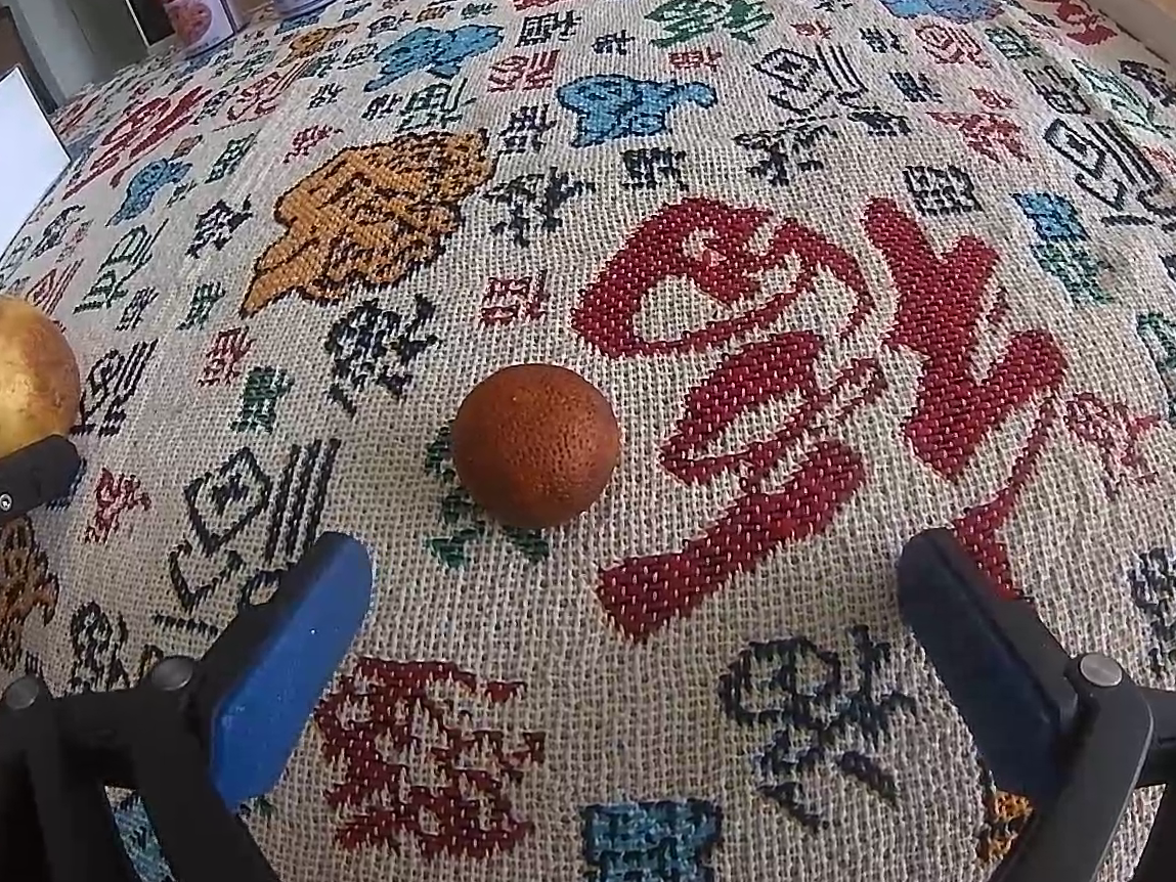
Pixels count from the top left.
The vertical direction in the picture that takes the patterned cloth seen at [889, 246] to the small round brown-orange fruit seen at [537, 435] is down.
direction to move the patterned cloth seen at [889, 246] to reach the small round brown-orange fruit seen at [537, 435], left or right: left
